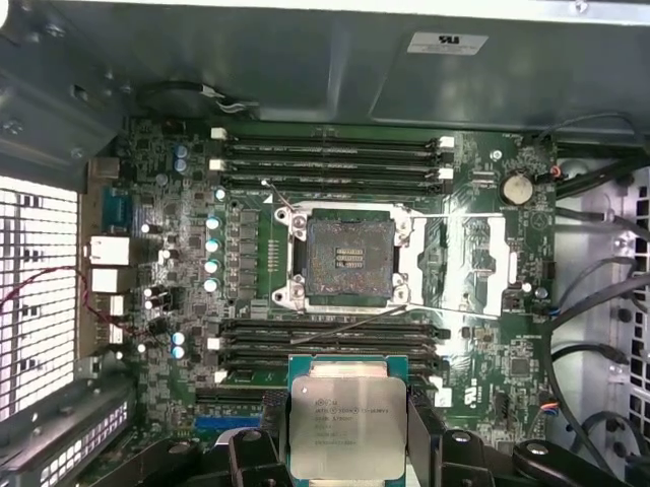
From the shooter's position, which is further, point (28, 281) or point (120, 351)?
point (120, 351)

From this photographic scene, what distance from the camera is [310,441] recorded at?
0.485 feet

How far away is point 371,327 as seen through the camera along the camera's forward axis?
0.273m

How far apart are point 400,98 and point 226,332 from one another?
18.0cm

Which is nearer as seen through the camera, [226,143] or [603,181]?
[226,143]

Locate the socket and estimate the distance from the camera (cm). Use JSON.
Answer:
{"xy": [345, 259], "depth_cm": 27.2}

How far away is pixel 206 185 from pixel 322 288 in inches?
4.13

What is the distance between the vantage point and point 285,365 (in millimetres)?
271

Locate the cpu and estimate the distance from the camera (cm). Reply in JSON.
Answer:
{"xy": [347, 424], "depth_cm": 14.7}

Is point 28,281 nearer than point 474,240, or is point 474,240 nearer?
point 28,281

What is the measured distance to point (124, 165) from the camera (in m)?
0.254

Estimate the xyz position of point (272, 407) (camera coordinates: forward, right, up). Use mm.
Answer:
(136, -17, -54)

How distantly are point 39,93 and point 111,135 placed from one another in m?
0.061

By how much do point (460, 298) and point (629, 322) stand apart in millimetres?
127

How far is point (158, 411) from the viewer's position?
27.3 cm

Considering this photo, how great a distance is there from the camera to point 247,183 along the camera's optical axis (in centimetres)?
27.0

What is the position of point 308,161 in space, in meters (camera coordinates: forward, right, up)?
(0.272, -0.010, 0.058)

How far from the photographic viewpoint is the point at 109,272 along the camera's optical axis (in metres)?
0.244

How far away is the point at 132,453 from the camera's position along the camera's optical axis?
23.4 cm
